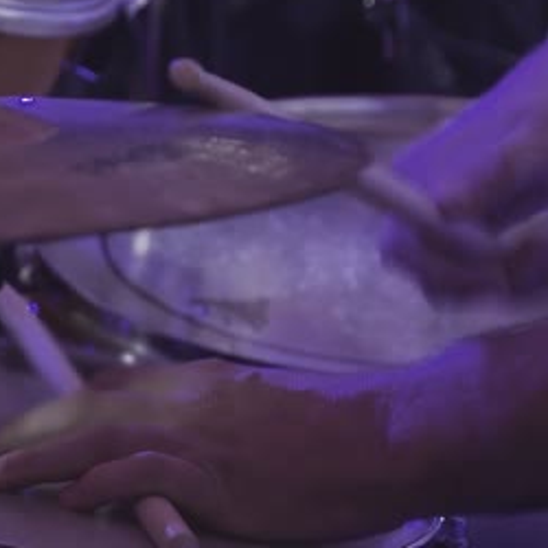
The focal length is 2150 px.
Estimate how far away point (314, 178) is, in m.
0.705
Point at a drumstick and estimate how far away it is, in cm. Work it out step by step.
Pixel: (362, 180)
Edges: (172, 62), (489, 248)
Size in the image = √((489 − 172)² + (248 − 62)²) = 368 px
Real size ≈ 17.0 cm
Distance = focal length × real size / size in the image = 2150 × 17.0 / 368 = 99.3 cm
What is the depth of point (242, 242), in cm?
124.5
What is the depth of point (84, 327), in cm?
109.3
